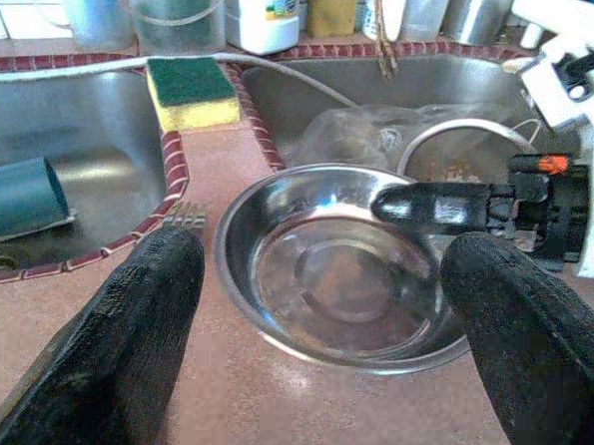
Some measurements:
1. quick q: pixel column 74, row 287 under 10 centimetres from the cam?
no
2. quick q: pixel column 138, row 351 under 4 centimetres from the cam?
no
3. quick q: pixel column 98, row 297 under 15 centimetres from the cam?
yes
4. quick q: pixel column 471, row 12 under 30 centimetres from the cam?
no
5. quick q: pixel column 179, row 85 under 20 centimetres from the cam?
no
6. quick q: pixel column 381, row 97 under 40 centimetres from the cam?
no
